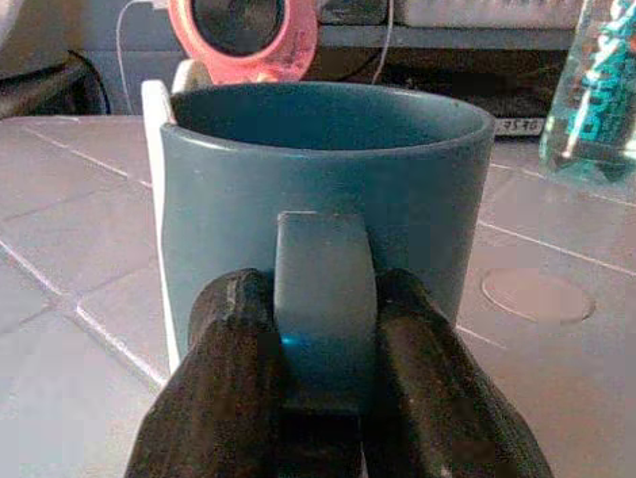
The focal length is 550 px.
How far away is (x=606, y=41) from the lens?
1.266ft

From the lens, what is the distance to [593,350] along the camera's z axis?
0.210m

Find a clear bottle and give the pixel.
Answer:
[616, 60]

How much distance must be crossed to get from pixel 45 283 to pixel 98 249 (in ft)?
0.121

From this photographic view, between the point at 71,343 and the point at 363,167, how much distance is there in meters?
0.151

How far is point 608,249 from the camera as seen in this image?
0.962 ft

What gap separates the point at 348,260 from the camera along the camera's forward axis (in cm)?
8.3

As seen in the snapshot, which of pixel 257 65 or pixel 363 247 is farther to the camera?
pixel 257 65

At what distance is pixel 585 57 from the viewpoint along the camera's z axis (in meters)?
0.402

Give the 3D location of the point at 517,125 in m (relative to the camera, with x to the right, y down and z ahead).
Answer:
(0.167, -0.095, 0.477)

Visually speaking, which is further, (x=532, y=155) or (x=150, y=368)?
(x=532, y=155)

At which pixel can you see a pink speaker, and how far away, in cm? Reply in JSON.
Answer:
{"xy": [241, 4], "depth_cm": 49.9}

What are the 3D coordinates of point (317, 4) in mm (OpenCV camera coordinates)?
(-2, -233, 557)

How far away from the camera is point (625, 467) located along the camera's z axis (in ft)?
0.522

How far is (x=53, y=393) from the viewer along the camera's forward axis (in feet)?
0.558

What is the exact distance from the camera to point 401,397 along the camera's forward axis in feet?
0.213

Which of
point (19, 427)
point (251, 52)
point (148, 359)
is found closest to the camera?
point (19, 427)

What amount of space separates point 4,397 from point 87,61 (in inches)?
28.21

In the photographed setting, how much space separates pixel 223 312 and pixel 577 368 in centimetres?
16.8
